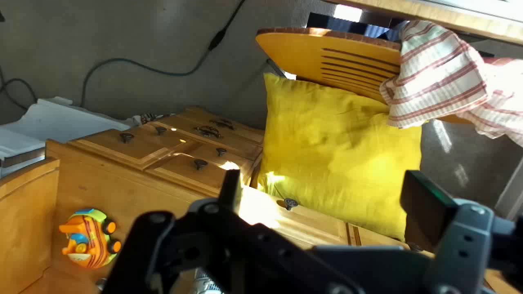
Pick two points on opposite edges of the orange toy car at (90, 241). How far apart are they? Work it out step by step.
True size ≈ 11.7 cm
Edges: (86, 209), (94, 268)
Apparent size = √((94 − 86)² + (268 − 209)²) = 60 px
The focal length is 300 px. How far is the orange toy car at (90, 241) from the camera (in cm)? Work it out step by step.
Distance = focal length × true size / apparent size = 300 × 11.7 / 60 = 58.5 cm
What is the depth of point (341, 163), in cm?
71.8
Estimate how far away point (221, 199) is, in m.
0.124
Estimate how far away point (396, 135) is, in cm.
70.9
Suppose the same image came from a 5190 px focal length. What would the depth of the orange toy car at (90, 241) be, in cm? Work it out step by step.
Distance = focal length × true size / apparent size = 5190 × 11.7 / 60 = 1012.0 cm
